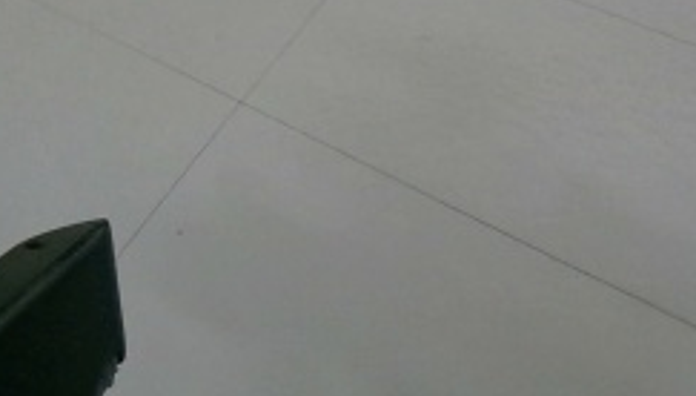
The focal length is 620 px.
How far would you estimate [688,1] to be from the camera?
0.214 metres

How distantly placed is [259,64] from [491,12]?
84 mm

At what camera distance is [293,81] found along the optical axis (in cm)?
21.5

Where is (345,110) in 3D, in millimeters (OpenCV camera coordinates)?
(-1, -29, 208)

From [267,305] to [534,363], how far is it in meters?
0.076

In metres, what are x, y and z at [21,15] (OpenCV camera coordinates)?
(-0.124, -0.069, 0.240)

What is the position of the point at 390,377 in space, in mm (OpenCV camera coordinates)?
(12, 49, 169)

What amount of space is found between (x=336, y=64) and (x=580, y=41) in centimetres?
8.4

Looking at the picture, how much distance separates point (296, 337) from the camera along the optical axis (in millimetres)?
176

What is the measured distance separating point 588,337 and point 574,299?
0.011 m

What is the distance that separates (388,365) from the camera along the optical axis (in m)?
0.170

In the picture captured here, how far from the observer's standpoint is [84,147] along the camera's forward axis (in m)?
0.211

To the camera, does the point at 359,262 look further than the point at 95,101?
No

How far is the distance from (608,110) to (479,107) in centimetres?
4.1

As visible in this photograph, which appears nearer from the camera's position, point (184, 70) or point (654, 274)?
point (654, 274)

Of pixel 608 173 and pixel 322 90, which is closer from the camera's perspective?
pixel 608 173

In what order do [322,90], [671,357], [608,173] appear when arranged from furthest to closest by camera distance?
[322,90]
[608,173]
[671,357]

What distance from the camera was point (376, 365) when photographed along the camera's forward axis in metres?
0.170

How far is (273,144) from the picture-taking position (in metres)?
0.205

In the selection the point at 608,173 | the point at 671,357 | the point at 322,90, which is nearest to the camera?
the point at 671,357

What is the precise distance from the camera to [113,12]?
23.7 cm

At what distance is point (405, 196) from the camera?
0.192m

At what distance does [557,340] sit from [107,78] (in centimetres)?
17.3
